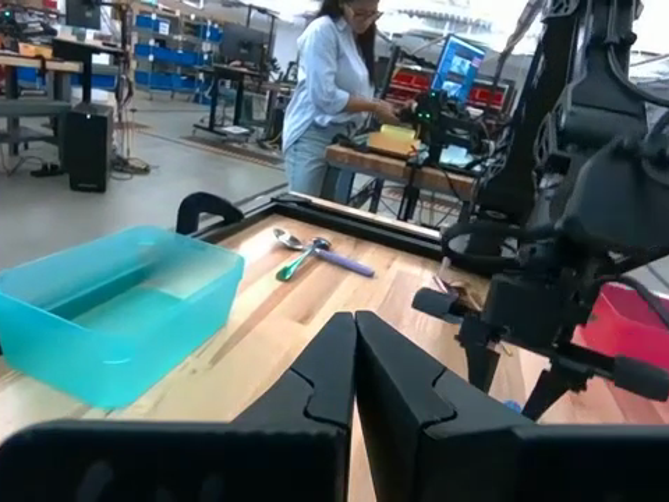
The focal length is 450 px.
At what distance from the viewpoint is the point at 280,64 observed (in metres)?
5.04

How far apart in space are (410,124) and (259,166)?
10.866 ft

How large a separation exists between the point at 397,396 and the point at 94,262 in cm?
41.1

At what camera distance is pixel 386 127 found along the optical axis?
1947 millimetres

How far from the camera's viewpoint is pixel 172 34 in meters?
4.90

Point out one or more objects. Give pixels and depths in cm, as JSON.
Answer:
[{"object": "person", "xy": [335, 84], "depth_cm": 178.5}]

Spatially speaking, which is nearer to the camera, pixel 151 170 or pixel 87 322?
pixel 87 322

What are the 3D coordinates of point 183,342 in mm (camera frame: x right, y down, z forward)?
(-123, 74, 361)

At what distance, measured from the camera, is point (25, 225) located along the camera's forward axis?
261.6 centimetres

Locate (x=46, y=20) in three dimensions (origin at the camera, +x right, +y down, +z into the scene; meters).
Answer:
(-2.204, -1.764, 3.343)

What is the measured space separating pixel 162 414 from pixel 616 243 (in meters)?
0.31

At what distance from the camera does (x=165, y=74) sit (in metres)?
5.08

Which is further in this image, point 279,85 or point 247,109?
point 247,109

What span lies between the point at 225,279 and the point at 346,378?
34.4 centimetres

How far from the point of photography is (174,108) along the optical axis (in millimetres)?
5460

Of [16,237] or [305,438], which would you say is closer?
[305,438]

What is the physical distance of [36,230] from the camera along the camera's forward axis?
258.8cm

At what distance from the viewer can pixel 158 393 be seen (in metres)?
0.33
